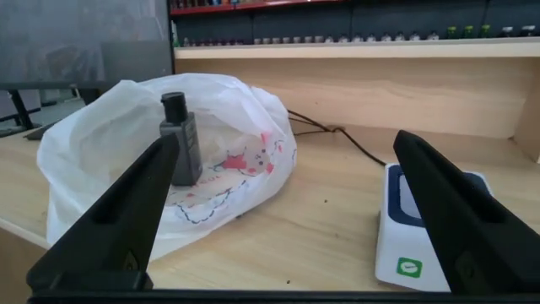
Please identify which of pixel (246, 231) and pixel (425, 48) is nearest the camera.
pixel (246, 231)
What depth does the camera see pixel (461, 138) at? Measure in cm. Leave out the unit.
53.5
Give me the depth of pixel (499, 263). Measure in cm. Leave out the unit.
6.6
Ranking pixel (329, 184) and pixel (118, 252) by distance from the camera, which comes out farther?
pixel (329, 184)
